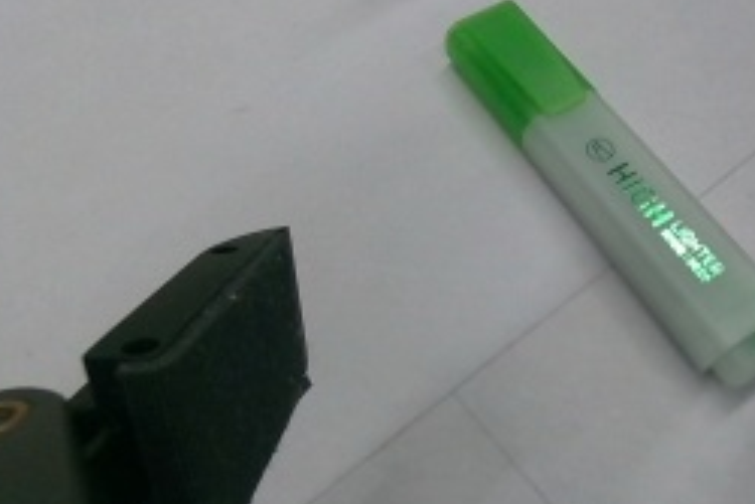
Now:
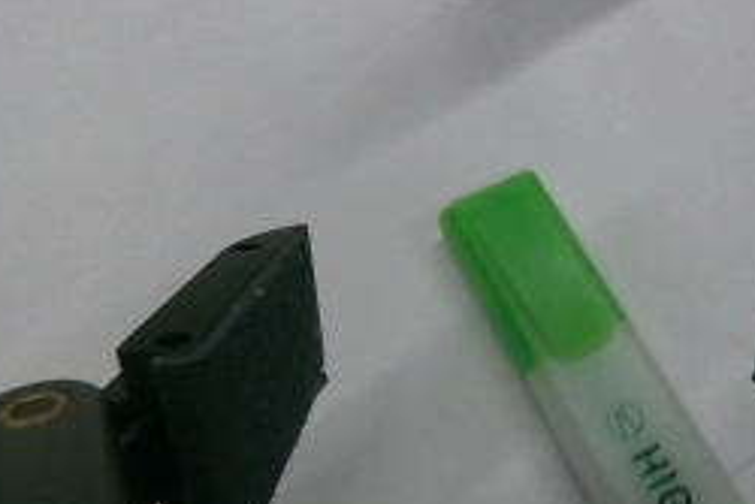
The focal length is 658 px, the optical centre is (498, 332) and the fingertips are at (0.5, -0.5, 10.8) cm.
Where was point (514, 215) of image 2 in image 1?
[504, 25]
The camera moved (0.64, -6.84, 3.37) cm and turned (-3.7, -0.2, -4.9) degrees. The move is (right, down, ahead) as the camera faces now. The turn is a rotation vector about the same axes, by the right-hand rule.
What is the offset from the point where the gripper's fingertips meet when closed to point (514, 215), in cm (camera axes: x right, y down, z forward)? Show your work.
In image 1: (504, 25)
Lens distortion: small
Corrected for the turn = (504, 25) rotated by (3.7, 0.2, 4.9) degrees = (535, -27)
Shift in y = -27 − 215 = -242 px
Pixels from centre = -27 − 332 = -359 px
Depth = (focal length × move down − pixels from centre × move ahead) / shift = (658 × (-6.84) − (-359) × 3.37) / (-242) = (-4500.72 − (-1209.83)) / (-242) = -3290.89 / (-242) = 13.6 cm
Right of the camera = (x − centre x) × depth / focal length = (514 − 498) × 13.6 / 658 = 0.3 cm
Down from the camera = (y − centre y) × depth / focal length = (215 − 332) × 13.6 / 658 = -2.4 cm
Offset = (right, down, depth) − fingertips = (0.3, -2.4, 13.6) − (0.5, -0.5, 10.8) = (-0.2, -1.9, 2.8) cm
Between the fingers? no
